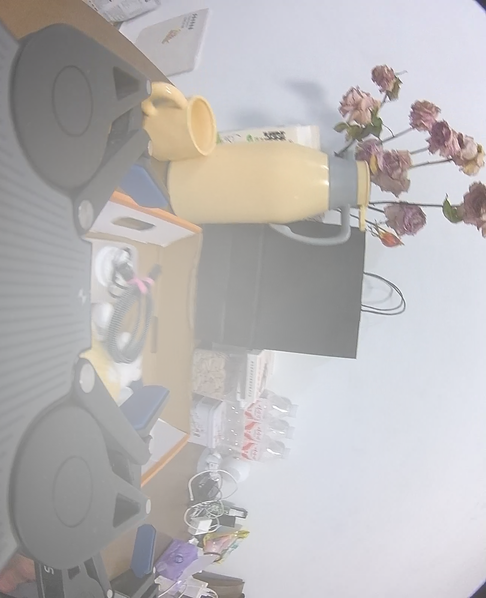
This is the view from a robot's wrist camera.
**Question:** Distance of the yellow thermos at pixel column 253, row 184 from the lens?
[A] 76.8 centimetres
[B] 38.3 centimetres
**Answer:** [B] 38.3 centimetres

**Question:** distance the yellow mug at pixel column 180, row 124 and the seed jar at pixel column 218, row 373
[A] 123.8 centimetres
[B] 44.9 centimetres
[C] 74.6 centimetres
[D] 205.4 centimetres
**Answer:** [B] 44.9 centimetres

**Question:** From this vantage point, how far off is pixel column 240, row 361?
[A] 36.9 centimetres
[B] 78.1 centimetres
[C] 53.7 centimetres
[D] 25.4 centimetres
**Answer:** [C] 53.7 centimetres

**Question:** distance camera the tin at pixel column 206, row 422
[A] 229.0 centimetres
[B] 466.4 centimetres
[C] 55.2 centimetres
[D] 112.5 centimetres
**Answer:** [C] 55.2 centimetres

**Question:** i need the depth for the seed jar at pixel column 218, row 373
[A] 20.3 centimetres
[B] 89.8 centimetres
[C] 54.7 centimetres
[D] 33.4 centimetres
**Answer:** [C] 54.7 centimetres

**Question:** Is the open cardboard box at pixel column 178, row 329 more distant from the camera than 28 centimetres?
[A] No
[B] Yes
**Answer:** [B] Yes

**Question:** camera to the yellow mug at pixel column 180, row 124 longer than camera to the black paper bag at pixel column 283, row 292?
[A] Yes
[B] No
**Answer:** [B] No

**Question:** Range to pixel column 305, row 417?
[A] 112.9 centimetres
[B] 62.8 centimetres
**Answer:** [B] 62.8 centimetres

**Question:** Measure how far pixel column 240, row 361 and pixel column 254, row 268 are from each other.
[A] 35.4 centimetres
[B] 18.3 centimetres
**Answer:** [B] 18.3 centimetres

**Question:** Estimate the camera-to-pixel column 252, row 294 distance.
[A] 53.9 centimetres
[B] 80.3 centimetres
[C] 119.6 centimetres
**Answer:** [A] 53.9 centimetres

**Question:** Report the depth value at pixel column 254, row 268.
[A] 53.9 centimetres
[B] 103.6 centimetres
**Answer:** [A] 53.9 centimetres

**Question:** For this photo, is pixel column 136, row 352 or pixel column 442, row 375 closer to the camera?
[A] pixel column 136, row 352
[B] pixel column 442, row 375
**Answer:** [A] pixel column 136, row 352

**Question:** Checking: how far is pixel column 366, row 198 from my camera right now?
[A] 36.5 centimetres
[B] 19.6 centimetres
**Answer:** [A] 36.5 centimetres

